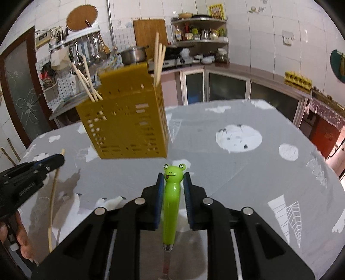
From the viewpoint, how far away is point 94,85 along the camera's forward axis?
1.14m

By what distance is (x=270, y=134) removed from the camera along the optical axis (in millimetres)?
262

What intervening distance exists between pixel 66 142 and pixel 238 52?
1.93m

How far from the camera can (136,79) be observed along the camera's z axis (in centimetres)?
23.3

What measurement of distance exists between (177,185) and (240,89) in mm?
1236

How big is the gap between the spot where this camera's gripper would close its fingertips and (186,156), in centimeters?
11.6

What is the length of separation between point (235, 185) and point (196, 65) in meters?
1.39

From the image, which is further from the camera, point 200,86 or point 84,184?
point 200,86

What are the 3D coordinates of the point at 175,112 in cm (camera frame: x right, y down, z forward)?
(0.6, -8.3, 37.1)

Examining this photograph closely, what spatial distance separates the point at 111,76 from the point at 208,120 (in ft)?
0.82

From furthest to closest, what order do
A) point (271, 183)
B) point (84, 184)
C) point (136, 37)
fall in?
1. point (136, 37)
2. point (84, 184)
3. point (271, 183)

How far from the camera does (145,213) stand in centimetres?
6.7

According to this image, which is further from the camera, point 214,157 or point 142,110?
point 214,157

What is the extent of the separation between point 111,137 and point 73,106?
841mm

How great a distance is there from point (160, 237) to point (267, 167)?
0.689 ft

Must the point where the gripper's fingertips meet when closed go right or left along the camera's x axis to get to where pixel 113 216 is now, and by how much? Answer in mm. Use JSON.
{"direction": "left", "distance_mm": 36}

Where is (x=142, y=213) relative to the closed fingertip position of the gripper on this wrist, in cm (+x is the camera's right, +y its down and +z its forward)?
(-1.8, 0.5, -6.2)

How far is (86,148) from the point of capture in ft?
0.97

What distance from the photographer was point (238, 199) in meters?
0.16

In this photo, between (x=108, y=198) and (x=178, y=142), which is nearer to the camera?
(x=108, y=198)

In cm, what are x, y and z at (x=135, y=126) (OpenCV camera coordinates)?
(-6.2, -2.5, 21.1)

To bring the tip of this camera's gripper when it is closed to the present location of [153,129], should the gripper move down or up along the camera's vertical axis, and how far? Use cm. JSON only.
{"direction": "up", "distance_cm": 5.6}

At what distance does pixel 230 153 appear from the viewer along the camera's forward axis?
0.767 ft

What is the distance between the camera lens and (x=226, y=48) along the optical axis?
137.9 centimetres

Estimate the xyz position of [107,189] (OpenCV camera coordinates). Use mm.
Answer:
(-114, 83, 200)

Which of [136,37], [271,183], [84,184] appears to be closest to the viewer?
[271,183]

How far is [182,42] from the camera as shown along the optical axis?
1.39 meters
